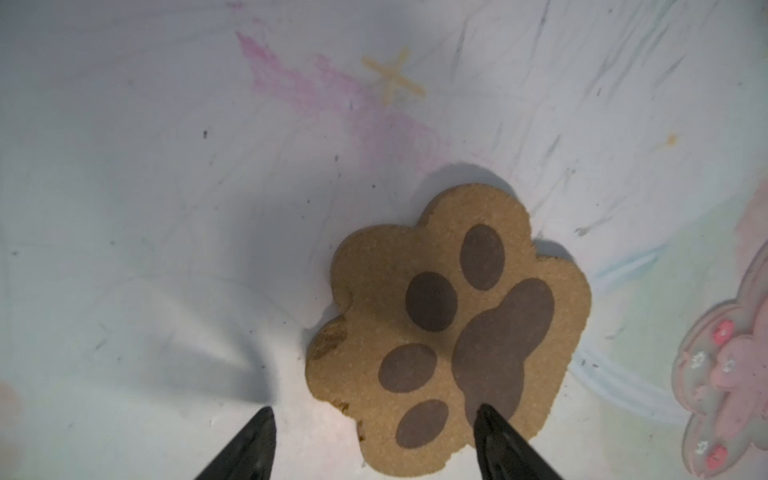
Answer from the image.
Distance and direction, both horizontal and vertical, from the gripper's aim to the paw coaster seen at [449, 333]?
Right by 30 millimeters; up by 11 millimeters
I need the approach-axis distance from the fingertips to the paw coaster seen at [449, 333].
23 millimeters
